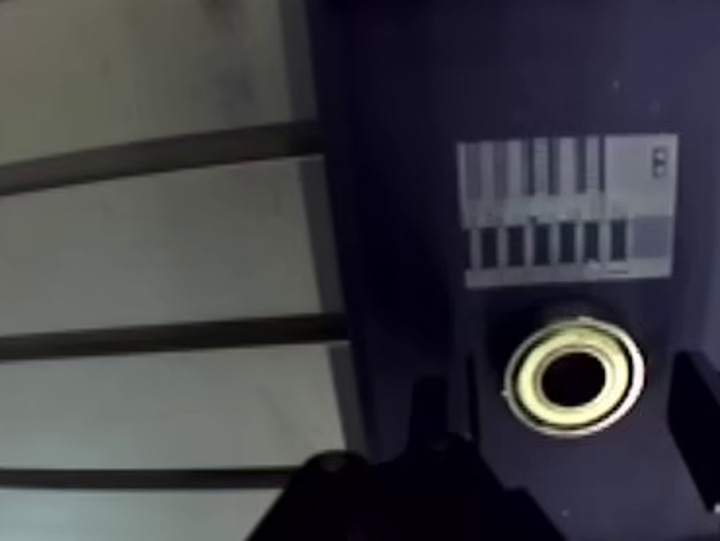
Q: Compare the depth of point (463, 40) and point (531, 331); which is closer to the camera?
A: Point (463, 40)
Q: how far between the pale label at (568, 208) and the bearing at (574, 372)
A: 40 millimeters
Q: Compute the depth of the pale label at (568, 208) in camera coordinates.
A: 164 millimeters
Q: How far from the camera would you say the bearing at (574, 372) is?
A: 174 millimeters
